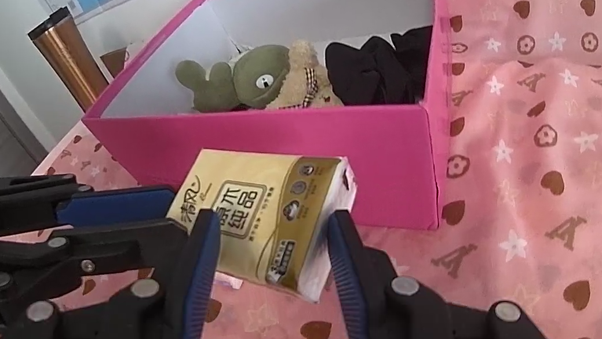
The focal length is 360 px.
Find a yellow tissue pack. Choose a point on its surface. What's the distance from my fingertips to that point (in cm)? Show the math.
Where the fingertips would meet: pixel (274, 228), depth ≈ 12.9 cm
Yellow tissue pack: pixel (262, 206), depth ≈ 12.9 cm
Forward = object depth − fingertip depth = 12.9 − 12.9 = 0.0 cm
Right of the fingertips ≈ -0.4 cm
Down from the fingertips ≈ -0.9 cm
Distance = √(forward² + right² + down²) = √(0.0² + (-0.4)² + (-0.9)²) = 1.0 cm
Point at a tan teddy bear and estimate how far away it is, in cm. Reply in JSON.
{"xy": [302, 78], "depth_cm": 28.9}
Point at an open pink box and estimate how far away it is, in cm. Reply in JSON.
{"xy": [285, 138], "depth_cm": 19.1}
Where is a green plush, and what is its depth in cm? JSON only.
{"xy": [256, 72], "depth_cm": 32.7}
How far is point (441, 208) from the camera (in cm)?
20.1
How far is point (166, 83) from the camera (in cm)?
38.7
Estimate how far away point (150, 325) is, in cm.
6.7
